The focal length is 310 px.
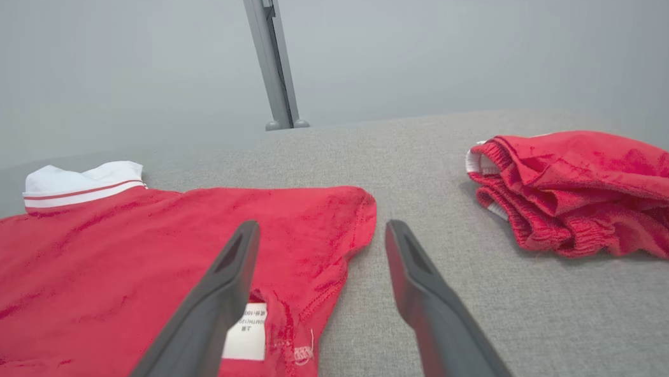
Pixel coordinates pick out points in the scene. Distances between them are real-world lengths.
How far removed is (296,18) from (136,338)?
64.5 cm

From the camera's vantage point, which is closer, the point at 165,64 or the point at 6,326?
the point at 6,326

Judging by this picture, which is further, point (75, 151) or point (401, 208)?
point (75, 151)

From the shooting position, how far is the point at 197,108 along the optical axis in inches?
30.84

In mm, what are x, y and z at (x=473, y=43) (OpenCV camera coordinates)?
(283, -300, 671)

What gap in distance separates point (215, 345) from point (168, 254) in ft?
0.724

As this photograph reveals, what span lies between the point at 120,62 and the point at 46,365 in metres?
0.747

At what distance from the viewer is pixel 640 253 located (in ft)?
0.755

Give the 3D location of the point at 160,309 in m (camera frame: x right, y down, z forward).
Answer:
(-0.126, 0.087, 0.215)

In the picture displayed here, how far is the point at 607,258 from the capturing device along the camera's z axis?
0.230m

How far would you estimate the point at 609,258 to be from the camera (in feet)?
0.755

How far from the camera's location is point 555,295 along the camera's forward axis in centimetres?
21.1

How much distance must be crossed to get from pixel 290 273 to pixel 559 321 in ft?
0.575

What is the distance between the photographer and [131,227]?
289 millimetres

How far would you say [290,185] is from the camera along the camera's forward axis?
0.329m

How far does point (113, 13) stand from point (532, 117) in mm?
827

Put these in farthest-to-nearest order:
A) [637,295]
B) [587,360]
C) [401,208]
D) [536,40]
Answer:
[536,40] > [401,208] > [637,295] > [587,360]

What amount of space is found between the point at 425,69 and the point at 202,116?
55.2 centimetres

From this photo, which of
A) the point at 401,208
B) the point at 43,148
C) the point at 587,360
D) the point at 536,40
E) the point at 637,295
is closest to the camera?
the point at 587,360

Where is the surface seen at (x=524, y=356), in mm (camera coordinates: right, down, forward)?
(111, 98, 184)

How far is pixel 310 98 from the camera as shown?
2.480ft

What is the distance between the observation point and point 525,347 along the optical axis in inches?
7.39

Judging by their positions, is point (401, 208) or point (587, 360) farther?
point (401, 208)
